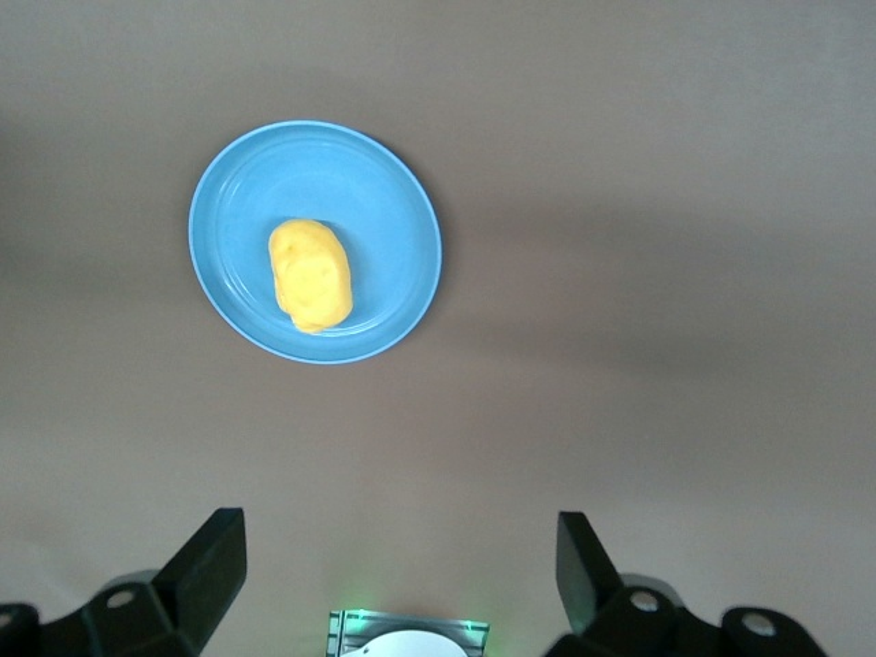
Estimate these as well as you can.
1. Would the claim that the potato located at [310, 275] is smaller than the plate located at [390, 219] be incorrect for the real objects?
no
2. Which would leave more of the scene visible when the robot holds it up to its camera, the plate located at [390, 219] or the potato located at [310, 275]?
the potato
